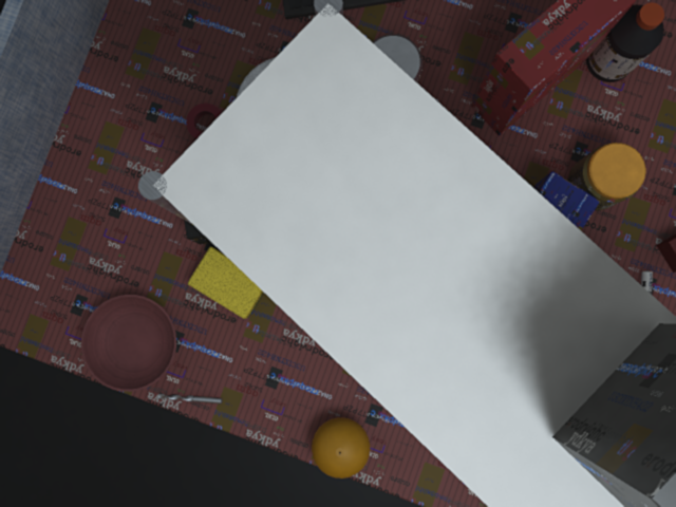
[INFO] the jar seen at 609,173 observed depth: 97.8 cm
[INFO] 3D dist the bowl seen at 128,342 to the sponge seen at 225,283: 16.8 cm
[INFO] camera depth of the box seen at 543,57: 87.9 cm
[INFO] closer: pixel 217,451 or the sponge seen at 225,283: the sponge seen at 225,283
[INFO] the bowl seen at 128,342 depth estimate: 108.2 cm
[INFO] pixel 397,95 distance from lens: 49.8 cm
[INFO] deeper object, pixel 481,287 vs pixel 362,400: pixel 362,400
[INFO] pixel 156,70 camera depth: 112.1 cm
